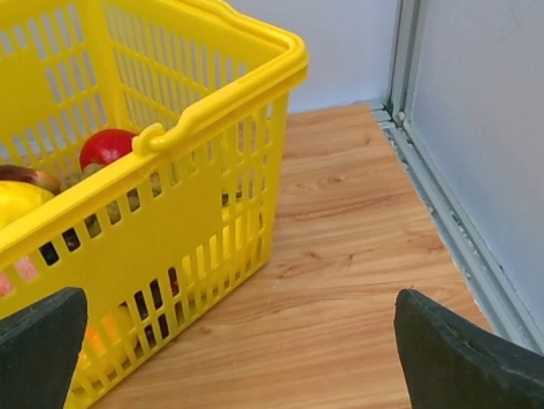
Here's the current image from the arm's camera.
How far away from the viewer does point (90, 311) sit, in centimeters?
36.3

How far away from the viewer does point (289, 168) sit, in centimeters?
66.0

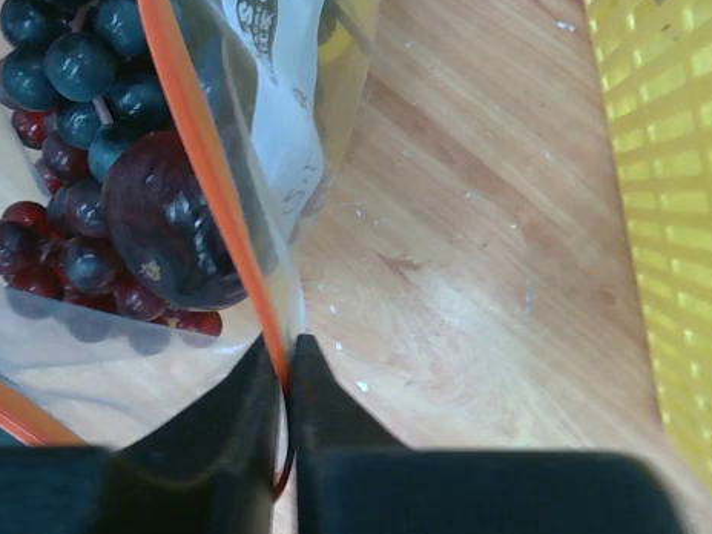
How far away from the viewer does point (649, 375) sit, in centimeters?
33.0

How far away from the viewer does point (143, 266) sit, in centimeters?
15.3

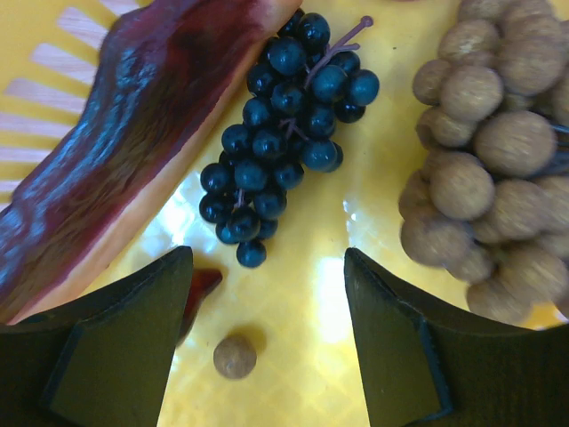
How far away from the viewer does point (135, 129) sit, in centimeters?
15.0

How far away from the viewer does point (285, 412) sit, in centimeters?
24.1

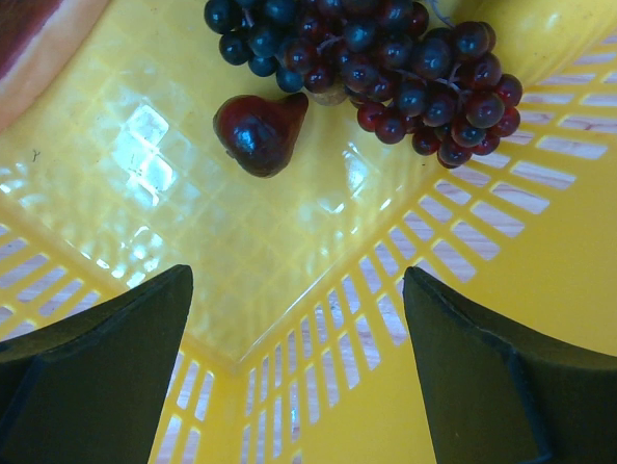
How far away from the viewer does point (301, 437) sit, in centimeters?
20.8

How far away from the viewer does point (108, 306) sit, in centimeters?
10.4

